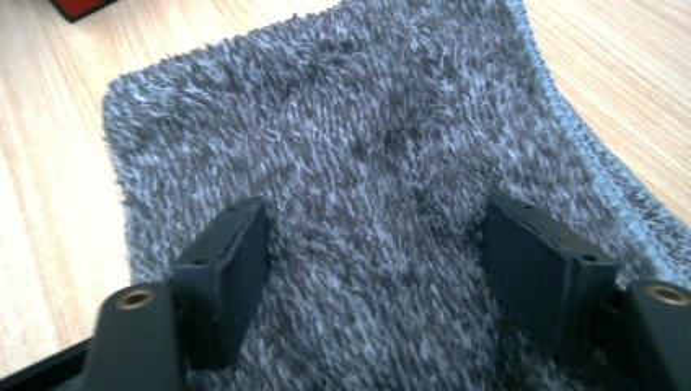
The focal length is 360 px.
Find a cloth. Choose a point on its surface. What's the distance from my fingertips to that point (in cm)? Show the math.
Where the fingertips would meet: at (373, 216), depth ≈ 11.2 cm
Cloth: at (367, 106), depth ≈ 11.0 cm
Ahead = object depth - fingertip depth = 11.0 - 11.2 = -0.2 cm
Right of the fingertips ≈ -0.2 cm
Down from the fingertips ≈ -3.4 cm
Distance = √(ahead² + right² + down²) = √((-0.2)² + (-0.2)² + (-3.4)²) = 3.4 cm
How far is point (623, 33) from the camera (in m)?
0.149
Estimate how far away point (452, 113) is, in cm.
11.2
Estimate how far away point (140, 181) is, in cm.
10.0
